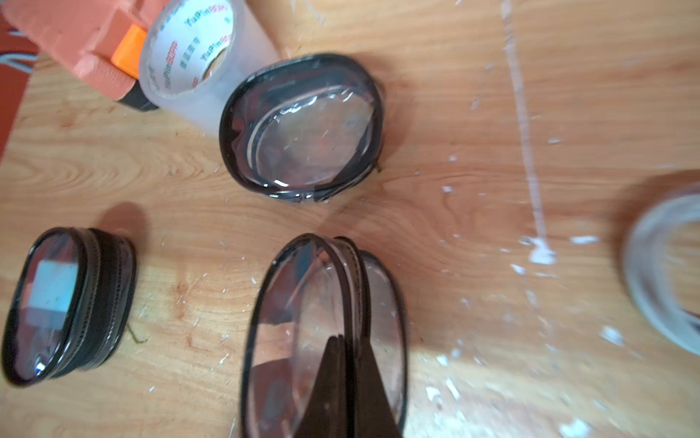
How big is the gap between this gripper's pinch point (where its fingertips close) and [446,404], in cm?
7.3

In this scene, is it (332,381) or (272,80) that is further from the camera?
(272,80)

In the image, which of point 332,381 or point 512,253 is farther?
point 512,253

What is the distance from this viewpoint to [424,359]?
0.134 m

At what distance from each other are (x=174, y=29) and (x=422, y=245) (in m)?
0.238

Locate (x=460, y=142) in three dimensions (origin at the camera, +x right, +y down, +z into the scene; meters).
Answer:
(0.066, -0.040, 0.152)

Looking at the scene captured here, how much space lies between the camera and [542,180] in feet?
0.446

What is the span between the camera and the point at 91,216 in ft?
0.747

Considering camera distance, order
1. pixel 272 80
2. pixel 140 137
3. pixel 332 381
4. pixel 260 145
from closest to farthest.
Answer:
pixel 332 381 < pixel 272 80 < pixel 260 145 < pixel 140 137

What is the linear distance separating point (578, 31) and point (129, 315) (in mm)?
364

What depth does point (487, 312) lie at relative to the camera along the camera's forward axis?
0.429 ft

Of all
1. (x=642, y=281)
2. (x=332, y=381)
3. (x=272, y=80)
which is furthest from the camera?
(x=272, y=80)

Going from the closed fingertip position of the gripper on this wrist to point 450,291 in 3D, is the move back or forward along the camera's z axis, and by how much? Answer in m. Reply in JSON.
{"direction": "forward", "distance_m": 0.042}

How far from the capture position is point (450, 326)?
134 mm

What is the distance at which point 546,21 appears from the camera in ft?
0.497

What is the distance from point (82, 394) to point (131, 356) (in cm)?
5.3

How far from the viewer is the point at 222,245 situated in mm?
184

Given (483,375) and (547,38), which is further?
(547,38)

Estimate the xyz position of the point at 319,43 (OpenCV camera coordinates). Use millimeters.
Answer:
(-28, -125, 195)

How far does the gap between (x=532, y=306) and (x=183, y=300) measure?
0.748 ft

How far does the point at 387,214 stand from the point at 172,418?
197mm

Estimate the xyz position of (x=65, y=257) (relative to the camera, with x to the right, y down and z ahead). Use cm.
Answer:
(-20.9, 3.1, 17.7)

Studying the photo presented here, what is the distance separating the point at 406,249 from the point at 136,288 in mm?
218

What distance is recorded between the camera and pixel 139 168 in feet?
0.730

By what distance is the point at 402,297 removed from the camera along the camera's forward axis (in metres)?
0.143

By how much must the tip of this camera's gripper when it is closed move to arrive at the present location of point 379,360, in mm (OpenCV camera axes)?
(14, 29, 45)

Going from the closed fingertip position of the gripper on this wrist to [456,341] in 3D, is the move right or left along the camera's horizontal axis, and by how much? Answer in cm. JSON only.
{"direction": "right", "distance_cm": 5.5}
